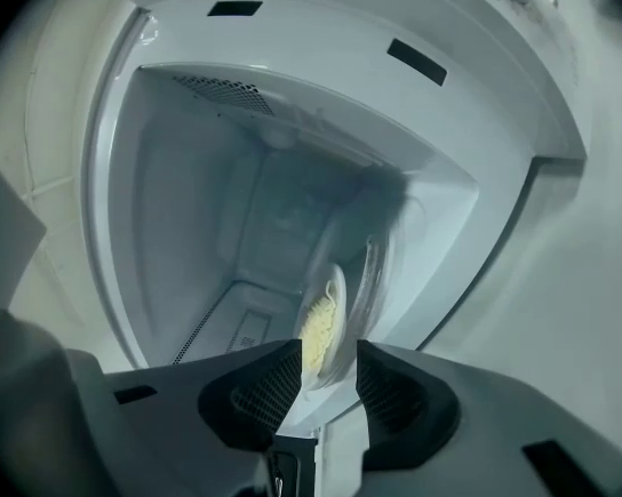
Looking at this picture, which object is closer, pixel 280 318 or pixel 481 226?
pixel 481 226

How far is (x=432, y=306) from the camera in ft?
0.259

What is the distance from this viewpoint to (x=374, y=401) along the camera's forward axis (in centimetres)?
7.5

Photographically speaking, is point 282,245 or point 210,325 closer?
point 210,325

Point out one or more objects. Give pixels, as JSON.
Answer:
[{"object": "white plate", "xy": [335, 307]}]

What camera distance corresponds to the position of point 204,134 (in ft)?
0.418

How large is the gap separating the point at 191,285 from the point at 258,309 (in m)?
0.164

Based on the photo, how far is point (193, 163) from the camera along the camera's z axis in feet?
0.454

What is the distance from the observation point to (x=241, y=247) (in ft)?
1.156

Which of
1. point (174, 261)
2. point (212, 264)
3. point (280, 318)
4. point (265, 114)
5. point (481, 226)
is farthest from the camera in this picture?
point (280, 318)

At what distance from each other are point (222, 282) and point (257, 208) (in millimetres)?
161

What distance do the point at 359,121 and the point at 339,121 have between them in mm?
14

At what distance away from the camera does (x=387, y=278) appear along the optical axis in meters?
0.112

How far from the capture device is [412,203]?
0.113m

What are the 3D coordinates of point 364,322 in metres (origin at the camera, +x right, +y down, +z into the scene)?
(0.037, 0.052, 0.111)

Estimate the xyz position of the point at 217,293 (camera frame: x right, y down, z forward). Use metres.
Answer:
(-0.178, 0.083, 0.306)

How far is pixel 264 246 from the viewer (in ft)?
1.175

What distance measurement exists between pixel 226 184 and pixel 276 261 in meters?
0.188
